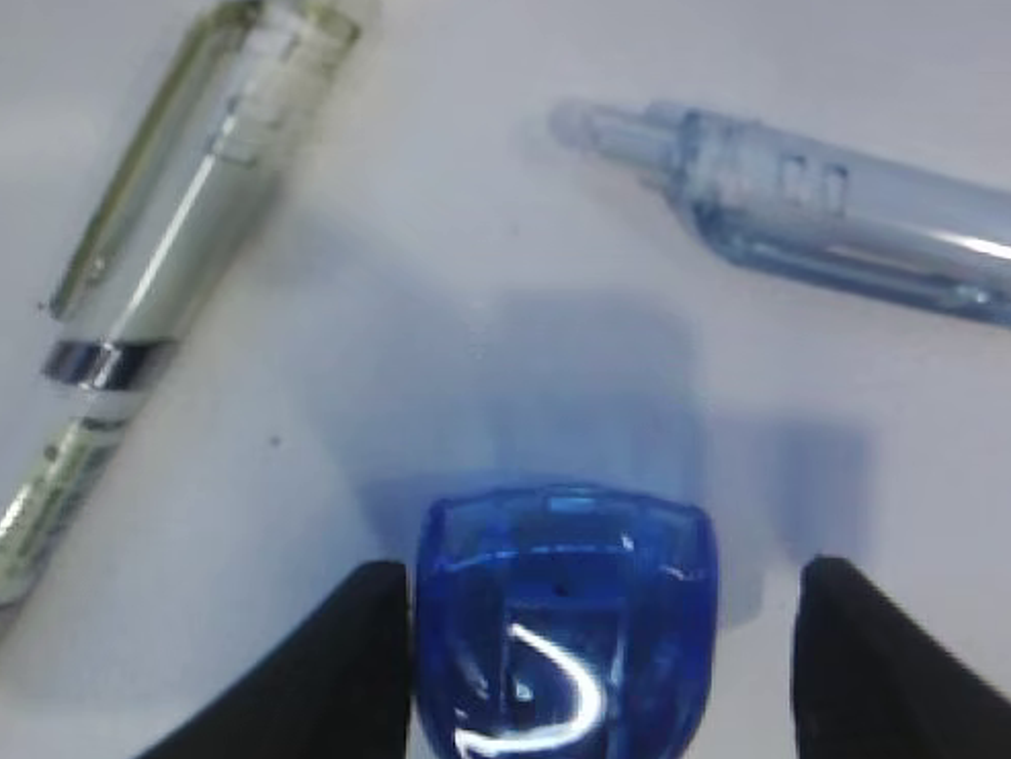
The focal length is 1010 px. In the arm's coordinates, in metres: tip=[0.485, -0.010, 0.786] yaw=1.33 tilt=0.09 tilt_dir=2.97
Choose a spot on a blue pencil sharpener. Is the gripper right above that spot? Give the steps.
Blue pencil sharpener: at (562, 643)
Spot straight below the gripper: (604, 633)
Gap right in the picture ≈ -0.005 m
Gap up in the picture ≈ 0.000 m
Picture right, in the arm's axes = (cos(yaw), sin(yaw)) = (cos(1.33), sin(1.33)) = (0.238, 0.971)
Picture up, in the arm's axes = (-sin(yaw), cos(yaw)) = (-0.971, 0.238)
Move = gap right × picture right + gap up × picture up = -0.005 × (0.238, 0.971) + 0.000 × (-0.971, 0.238) = (-0.001, -0.005) m
Goal = tip + move = (0.485, -0.010) + (-0.001, -0.005) = (0.484, -0.015) m
Length of the move = √((-0.001)² + (-0.005)²) = 0.005 m
Lined up (within 0.02 m)? 0.005 < 0.02, so yes
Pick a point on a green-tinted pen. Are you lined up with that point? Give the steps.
Green-tinted pen: at (152, 259)
Spot straight below the gripper: (604, 633)
Gap right in the picture ≈ -0.051 m
Gap up in the picture ≈ 0.044 m
Picture right, in the arm's axes = (cos(yaw), sin(yaw)) = (cos(1.33), sin(1.33)) = (0.238, 0.971)
Picture up, in the arm's axes = (-sin(yaw), cos(yaw)) = (-0.971, 0.238)
Move = gap right × picture right + gap up × picture up = -0.051 × (0.238, 0.971) + 0.044 × (-0.971, 0.238) = (-0.055, -0.039) m
Goal = tip + move = (0.485, -0.010) + (-0.055, -0.039) = (0.430, -0.049) m
Length of the move = √((-0.055)² + (-0.039)²) = 0.067 m
Lined up (within 0.02 m)? 0.067 ≥ 0.02, so no
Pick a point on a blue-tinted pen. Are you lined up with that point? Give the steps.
Blue-tinted pen: at (895, 247)
Spot straight below the gripper: (604, 633)
Gap right in the picture ≈ 0.032 m
Gap up in the picture ≈ 0.046 m
Picture right, in the arm's axes = (cos(yaw), sin(yaw)) = (cos(1.33), sin(1.33)) = (0.238, 0.971)
Picture up, in the arm's axes = (-sin(yaw), cos(yaw)) = (-0.971, 0.238)
Move = gap right × picture right + gap up × picture up = 0.032 × (0.238, 0.971) + 0.046 × (-0.971, 0.238) = (-0.037, 0.042) m
Goal = tip + move = (0.485, -0.010) + (-0.037, 0.042) = (0.448, 0.032) m
Length of the move = √((-0.037)² + 0.042²) = 0.056 m
Lined up (within 0.02 m)? 0.056 ≥ 0.02, so no
